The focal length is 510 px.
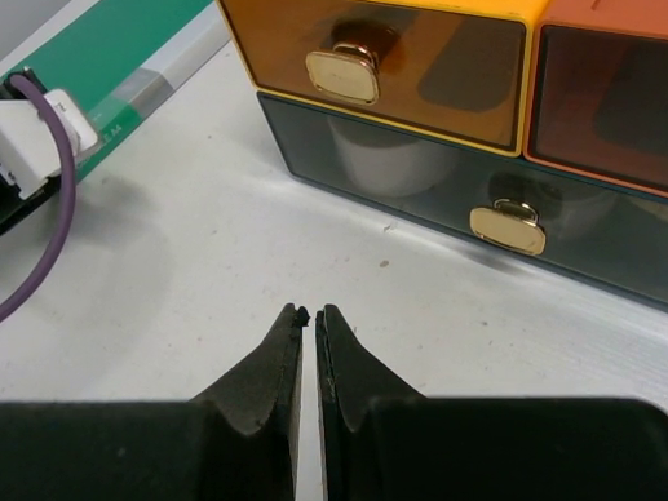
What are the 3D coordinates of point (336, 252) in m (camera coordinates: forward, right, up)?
(0.331, 0.001, -0.001)

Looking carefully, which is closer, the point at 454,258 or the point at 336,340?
the point at 336,340

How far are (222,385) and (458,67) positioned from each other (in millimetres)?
170

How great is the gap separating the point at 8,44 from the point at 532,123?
0.760 metres

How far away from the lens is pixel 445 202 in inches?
11.48

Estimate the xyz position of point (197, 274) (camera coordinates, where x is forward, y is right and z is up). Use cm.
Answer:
(34.8, -9.5, -1.6)

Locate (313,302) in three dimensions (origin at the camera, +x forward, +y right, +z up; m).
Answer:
(0.316, -0.013, -0.032)

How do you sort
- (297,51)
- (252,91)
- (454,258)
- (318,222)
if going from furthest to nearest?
(252,91), (318,222), (454,258), (297,51)

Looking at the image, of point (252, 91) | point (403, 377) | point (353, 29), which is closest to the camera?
point (353, 29)

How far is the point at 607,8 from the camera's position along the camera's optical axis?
0.170 meters

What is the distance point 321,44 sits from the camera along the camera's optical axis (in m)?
0.239

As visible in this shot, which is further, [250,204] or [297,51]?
[250,204]

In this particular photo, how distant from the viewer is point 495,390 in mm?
265

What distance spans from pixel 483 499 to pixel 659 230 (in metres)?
0.234

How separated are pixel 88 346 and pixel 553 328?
290mm

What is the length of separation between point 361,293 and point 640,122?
0.173 meters

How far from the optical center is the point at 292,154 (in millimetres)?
339

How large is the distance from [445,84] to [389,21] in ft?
0.118

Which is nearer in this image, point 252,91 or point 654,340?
point 654,340

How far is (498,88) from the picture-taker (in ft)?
0.674

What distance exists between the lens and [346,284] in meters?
0.317

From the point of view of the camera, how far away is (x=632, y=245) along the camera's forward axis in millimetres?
240

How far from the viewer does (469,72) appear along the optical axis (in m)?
0.207
